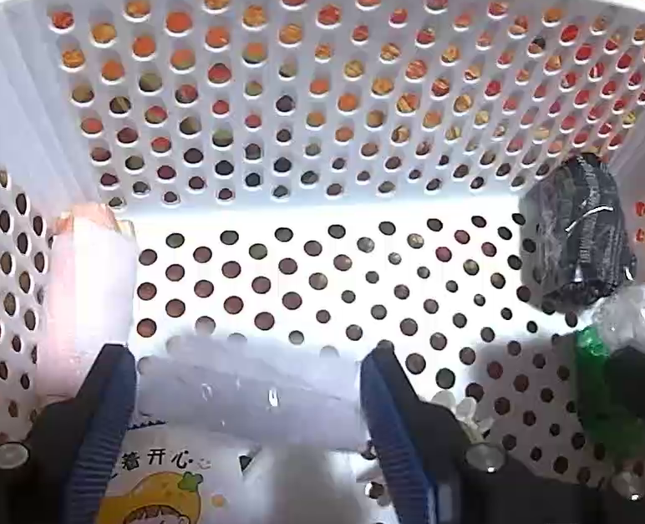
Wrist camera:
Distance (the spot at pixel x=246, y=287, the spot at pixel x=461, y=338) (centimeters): 9
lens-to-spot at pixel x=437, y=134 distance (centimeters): 20
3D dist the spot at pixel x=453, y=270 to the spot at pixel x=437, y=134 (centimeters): 6
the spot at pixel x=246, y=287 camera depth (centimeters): 20
